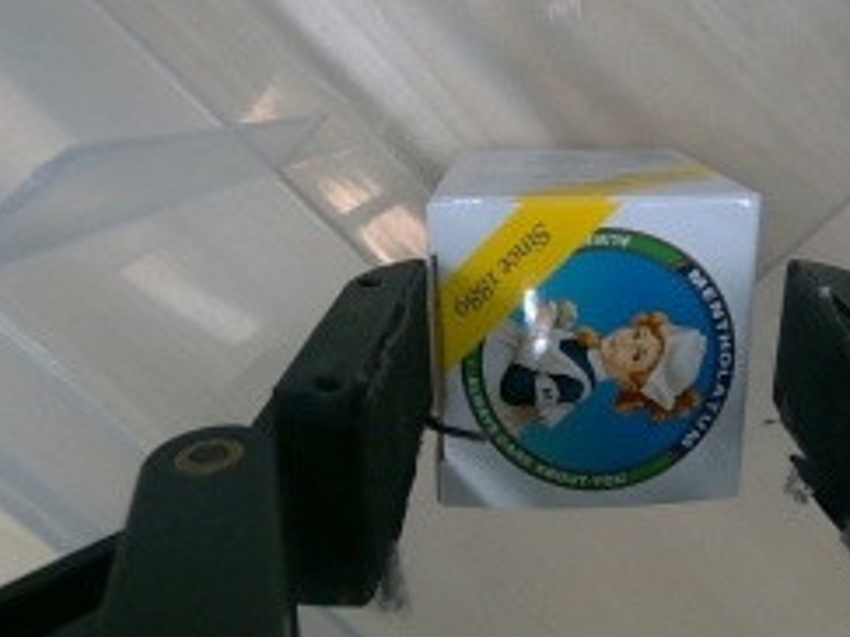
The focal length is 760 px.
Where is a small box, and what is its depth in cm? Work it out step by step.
Position in the image: (589, 243)
Edge pixels: (435, 329), (746, 329)
Apparent size = 746 - 435 = 311 px
Real size ≈ 3.6 cm
Depth = focal length · real size / apparent size = 760 · 3.6 / 311 = 8.8 cm
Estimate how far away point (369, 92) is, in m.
0.16
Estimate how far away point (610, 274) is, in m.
0.09
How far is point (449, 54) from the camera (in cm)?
15.8
